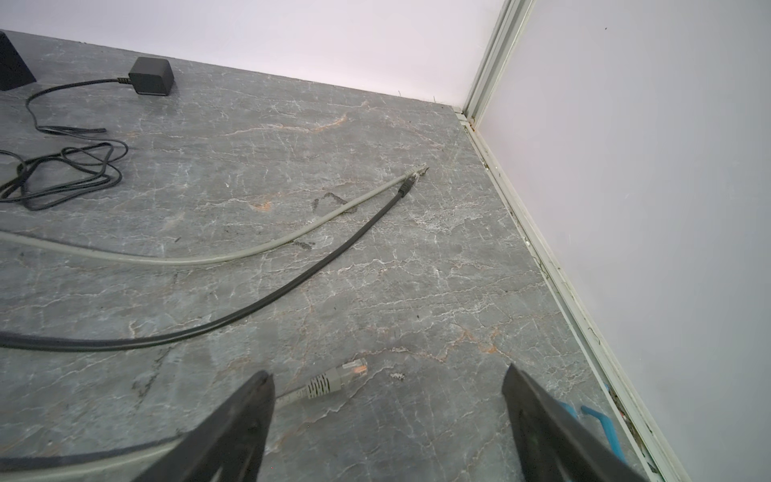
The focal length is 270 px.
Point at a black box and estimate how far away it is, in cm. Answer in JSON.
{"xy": [151, 74], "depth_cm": 34.5}
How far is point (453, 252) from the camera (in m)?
0.301
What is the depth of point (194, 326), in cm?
20.0
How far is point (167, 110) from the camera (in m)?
0.347
